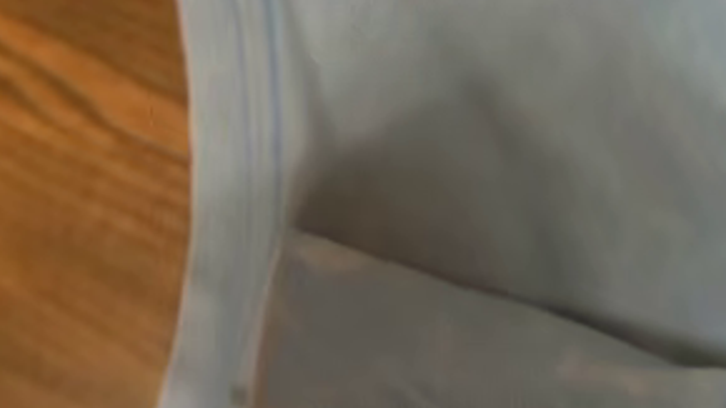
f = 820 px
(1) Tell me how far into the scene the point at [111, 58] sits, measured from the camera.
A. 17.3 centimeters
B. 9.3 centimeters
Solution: A
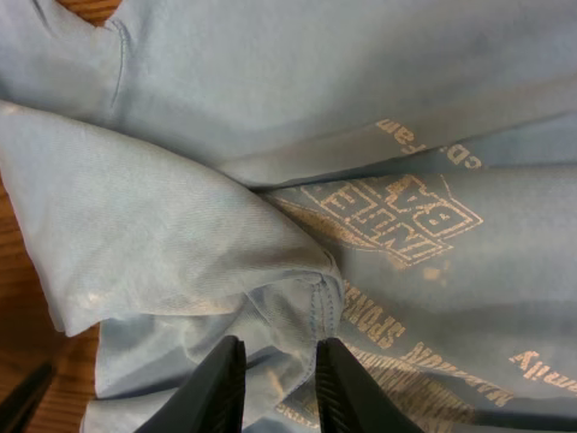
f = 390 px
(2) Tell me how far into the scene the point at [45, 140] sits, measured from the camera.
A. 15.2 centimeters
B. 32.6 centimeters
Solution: A
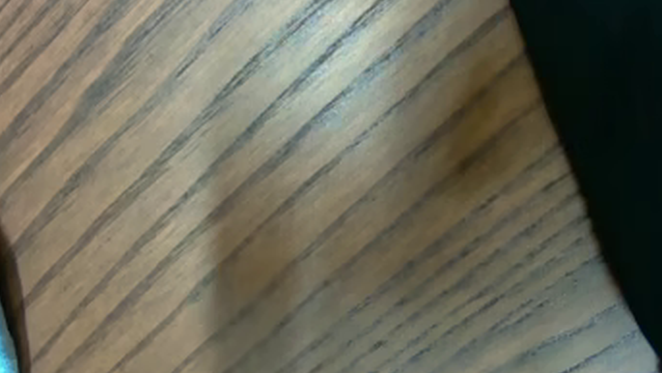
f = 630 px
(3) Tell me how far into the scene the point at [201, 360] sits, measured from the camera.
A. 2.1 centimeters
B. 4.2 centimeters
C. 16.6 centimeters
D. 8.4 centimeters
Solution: C
